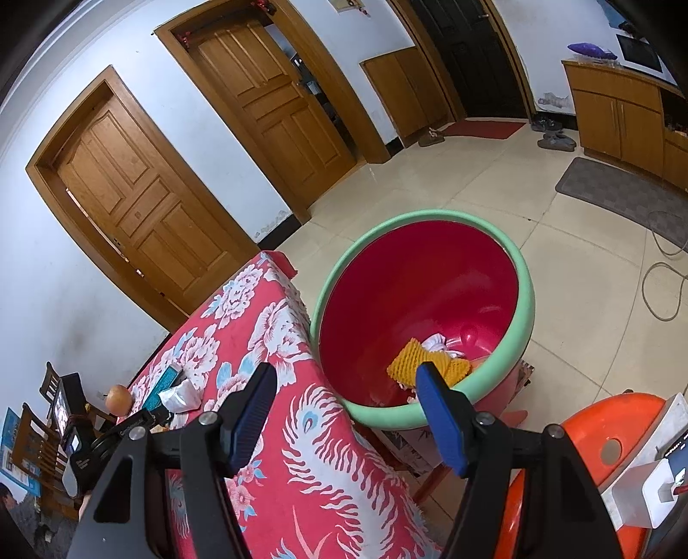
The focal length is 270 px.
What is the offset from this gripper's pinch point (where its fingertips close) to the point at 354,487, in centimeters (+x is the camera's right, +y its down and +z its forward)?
(0.5, 8.4, 0.9)

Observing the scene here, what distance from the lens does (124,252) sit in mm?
1530

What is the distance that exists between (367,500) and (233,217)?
186.5cm

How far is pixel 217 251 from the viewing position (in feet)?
6.255

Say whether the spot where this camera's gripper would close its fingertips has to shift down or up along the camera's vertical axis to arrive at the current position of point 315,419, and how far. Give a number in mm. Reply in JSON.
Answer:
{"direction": "down", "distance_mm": 57}

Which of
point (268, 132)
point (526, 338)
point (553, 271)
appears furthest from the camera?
point (268, 132)

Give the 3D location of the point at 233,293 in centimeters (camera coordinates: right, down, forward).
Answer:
(-19.1, -1.0, 42.6)

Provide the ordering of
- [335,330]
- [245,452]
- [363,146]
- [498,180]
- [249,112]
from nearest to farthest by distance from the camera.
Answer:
[245,452] → [335,330] → [498,180] → [249,112] → [363,146]

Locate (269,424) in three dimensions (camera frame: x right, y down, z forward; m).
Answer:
(-0.066, 0.111, 0.209)

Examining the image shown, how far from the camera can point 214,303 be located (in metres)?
0.446

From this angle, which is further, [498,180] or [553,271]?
[498,180]

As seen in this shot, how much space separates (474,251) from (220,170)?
174.5 centimetres

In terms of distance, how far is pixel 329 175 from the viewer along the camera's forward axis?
85.72 inches

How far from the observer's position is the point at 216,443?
0.222 feet

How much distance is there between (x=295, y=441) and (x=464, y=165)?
173.5cm

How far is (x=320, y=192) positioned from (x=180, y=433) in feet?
7.662

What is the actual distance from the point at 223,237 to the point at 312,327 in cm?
186.7

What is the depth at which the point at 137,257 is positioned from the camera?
5.283ft

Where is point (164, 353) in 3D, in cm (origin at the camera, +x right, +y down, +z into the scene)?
(-37.4, 11.2, 44.6)

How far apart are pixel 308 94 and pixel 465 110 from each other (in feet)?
5.075

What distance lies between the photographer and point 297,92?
5.675 ft

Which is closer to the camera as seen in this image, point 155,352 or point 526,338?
point 526,338

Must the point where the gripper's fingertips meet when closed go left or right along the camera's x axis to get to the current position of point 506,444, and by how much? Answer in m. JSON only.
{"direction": "right", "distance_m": 0.047}

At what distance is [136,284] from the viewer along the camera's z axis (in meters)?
1.536

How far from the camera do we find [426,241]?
32.1 cm

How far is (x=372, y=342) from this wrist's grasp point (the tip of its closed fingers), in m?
0.271
